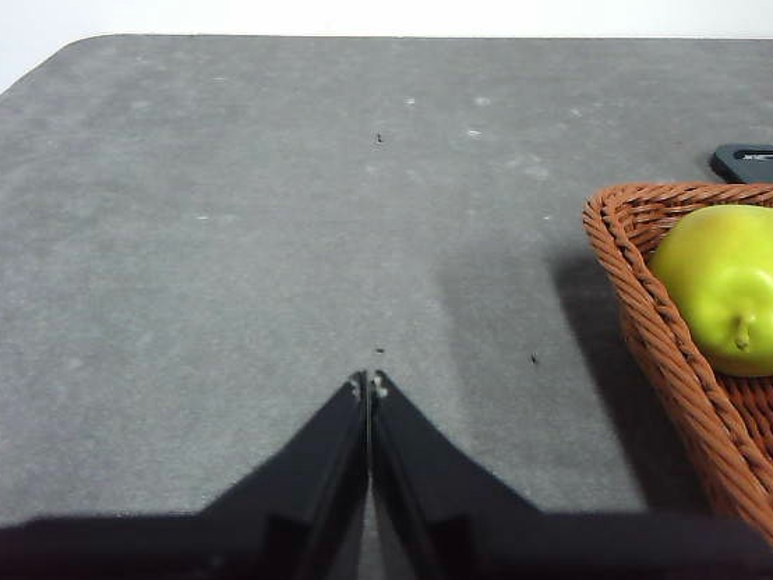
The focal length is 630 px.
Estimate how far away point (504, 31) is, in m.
0.723
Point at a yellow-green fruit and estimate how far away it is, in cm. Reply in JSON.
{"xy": [738, 283], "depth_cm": 23.7}
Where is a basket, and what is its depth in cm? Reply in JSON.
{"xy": [650, 333], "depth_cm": 22.8}
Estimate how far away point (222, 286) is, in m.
0.348
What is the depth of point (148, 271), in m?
0.358
